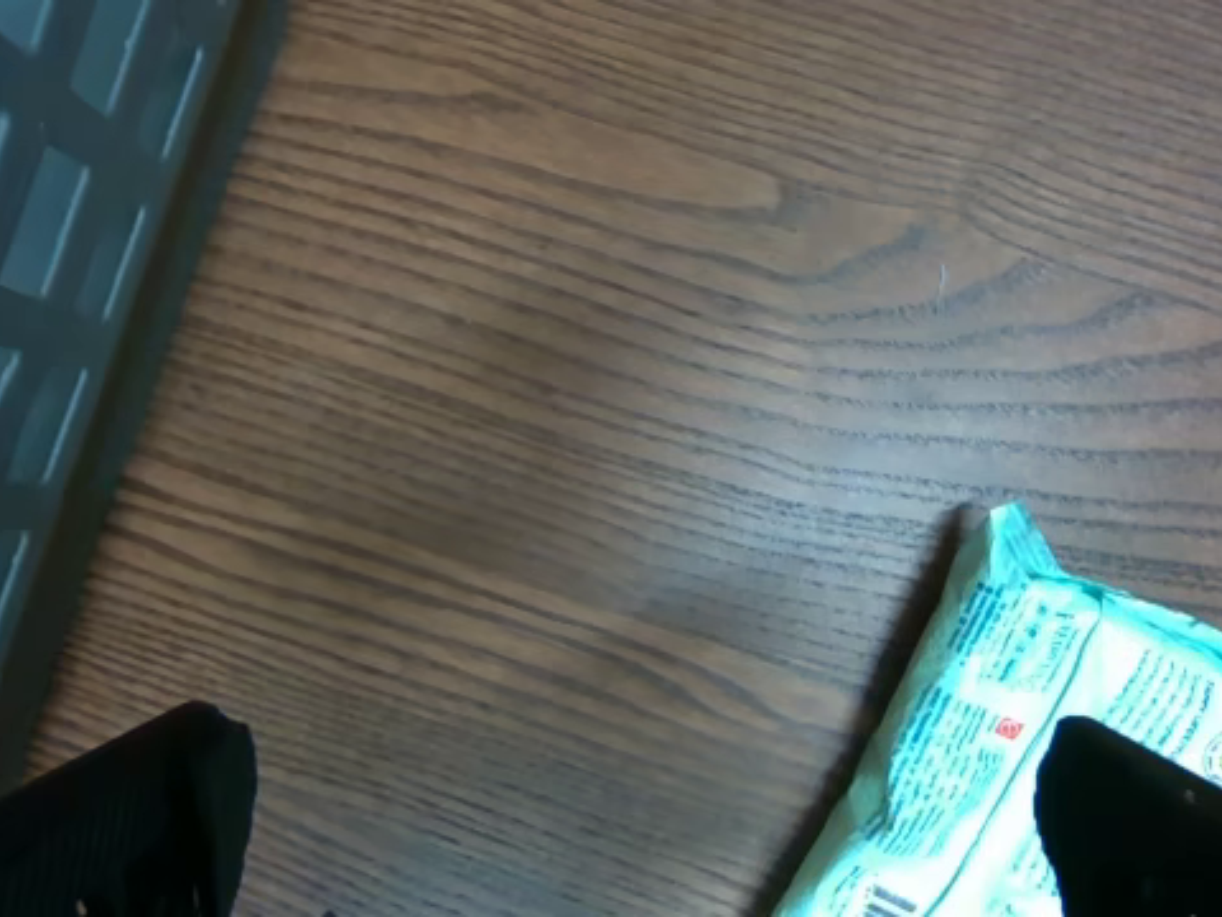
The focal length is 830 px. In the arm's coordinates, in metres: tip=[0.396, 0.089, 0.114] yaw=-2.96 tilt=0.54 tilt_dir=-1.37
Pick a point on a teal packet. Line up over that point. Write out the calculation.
Teal packet: at (1045, 648)
Going straight down, the gripper lands at: (639, 630)
Gap right in the picture ≈ 0.090 m
Gap up in the picture ≈ 0.000 m
Picture right, in the arm's axes = (cos(yaw), sin(yaw)) = (cos(-2.96), sin(-2.96)) = (-0.984, -0.181)
Picture up, in the arm's axes = (-sin(yaw), cos(yaw)) = (0.181, -0.984)
Move = gap right · picture right + gap up · picture up = 0.090 · (-0.984, -0.181) + 0.000 · (0.181, -0.984) = (-0.089, -0.016) m
Target = tip + move = (0.396, 0.089) + (-0.089, -0.016) = (0.307, 0.073) m
Distance to move = √((-0.089)² + (-0.016)²) = 0.090 m
Already lined up (within 0.02 m)? 0.090 ≥ 0.02, so no
